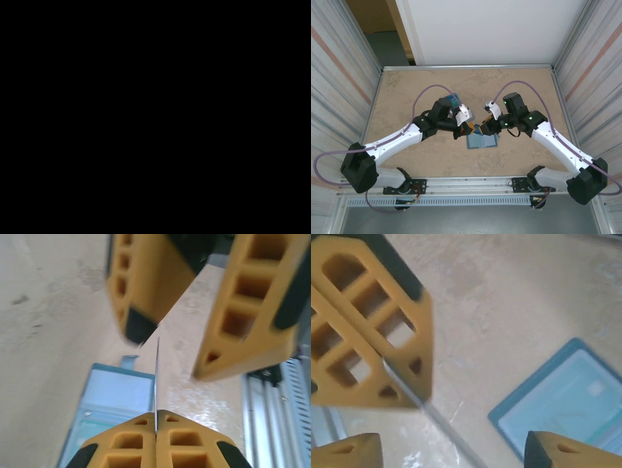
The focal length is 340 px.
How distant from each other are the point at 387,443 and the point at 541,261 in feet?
0.77

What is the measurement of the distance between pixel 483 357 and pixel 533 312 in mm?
64

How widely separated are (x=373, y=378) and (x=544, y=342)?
224 millimetres

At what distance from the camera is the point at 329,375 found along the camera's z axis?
0.10 meters

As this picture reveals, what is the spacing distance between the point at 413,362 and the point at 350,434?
0.28m

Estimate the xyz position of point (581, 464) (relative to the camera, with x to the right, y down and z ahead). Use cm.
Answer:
(2.5, 2.4, 7.5)

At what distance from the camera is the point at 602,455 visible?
0.261ft

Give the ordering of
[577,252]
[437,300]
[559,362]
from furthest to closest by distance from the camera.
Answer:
[437,300], [577,252], [559,362]

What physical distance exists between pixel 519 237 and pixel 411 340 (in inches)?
10.82

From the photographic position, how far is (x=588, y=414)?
0.27 metres

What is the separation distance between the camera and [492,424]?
0.30 metres

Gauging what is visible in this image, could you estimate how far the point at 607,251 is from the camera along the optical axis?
12.10 inches

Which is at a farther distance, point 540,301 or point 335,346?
point 540,301

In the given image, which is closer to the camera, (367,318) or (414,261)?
(367,318)

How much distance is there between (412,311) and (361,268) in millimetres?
21

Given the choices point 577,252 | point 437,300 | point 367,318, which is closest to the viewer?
point 367,318

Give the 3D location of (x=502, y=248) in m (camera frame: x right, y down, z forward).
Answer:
(0.038, -0.108, 0.352)

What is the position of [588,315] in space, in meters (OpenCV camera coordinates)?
(0.108, -0.032, 0.298)

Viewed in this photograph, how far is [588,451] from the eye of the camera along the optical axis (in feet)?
0.27

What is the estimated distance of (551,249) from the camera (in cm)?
32.9

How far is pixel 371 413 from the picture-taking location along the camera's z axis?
0.35m

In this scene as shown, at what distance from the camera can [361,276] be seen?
10.0 cm

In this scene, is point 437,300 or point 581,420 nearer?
point 581,420
